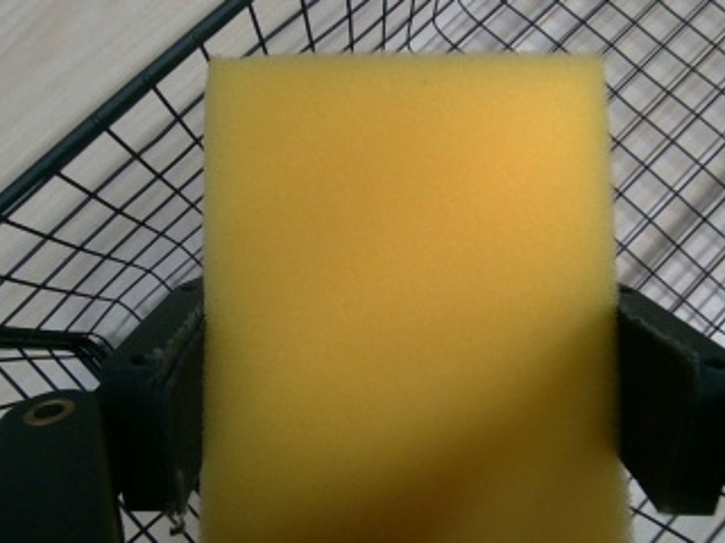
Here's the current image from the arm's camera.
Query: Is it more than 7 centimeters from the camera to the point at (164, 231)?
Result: yep
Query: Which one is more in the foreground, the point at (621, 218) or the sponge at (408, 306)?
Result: the sponge at (408, 306)
